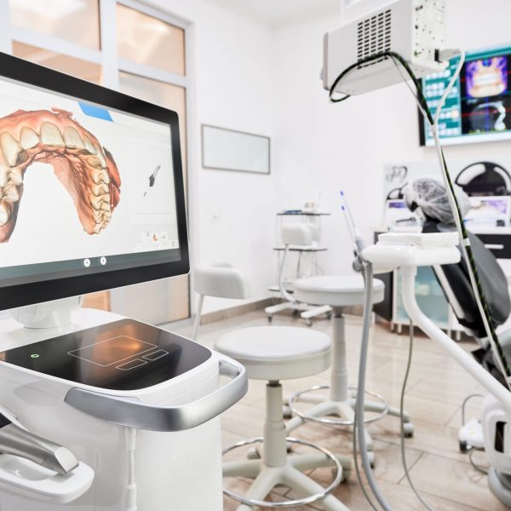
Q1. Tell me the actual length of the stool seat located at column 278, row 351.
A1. 0.33 metres

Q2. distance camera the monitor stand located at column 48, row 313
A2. 1.63 metres

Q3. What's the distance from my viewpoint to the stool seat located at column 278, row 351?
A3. 2.19 metres

